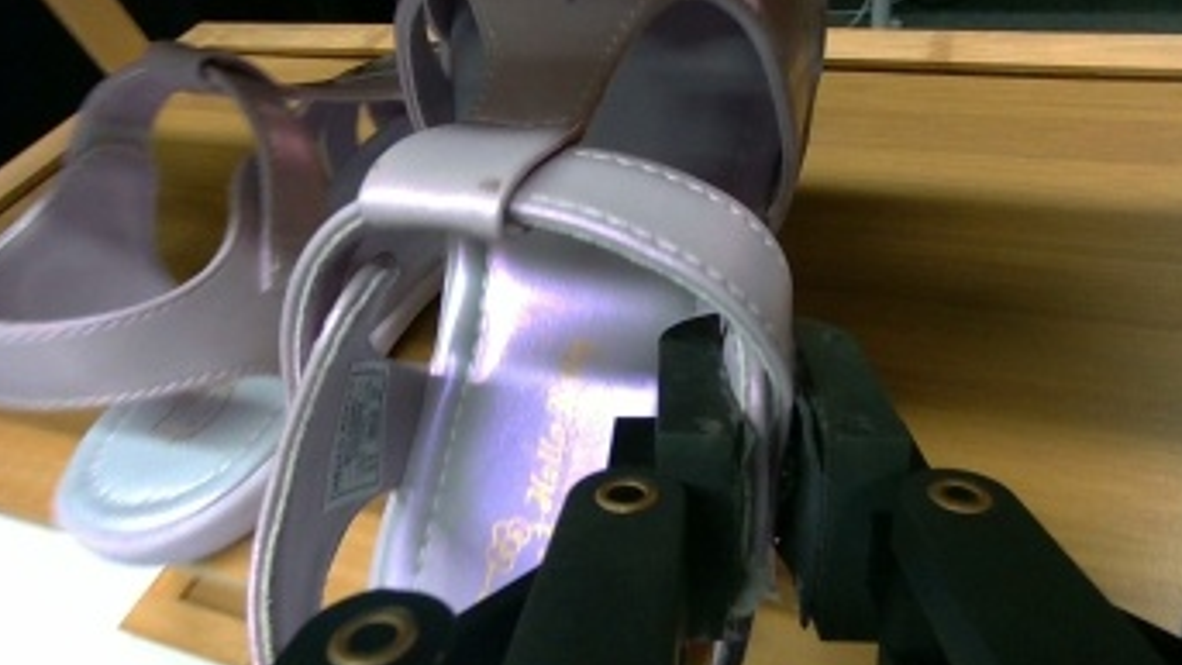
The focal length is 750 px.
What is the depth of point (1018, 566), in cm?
6.2
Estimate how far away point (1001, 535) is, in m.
0.066
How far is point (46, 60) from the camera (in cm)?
103.3
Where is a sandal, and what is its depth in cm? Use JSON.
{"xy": [84, 335], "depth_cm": 12.5}
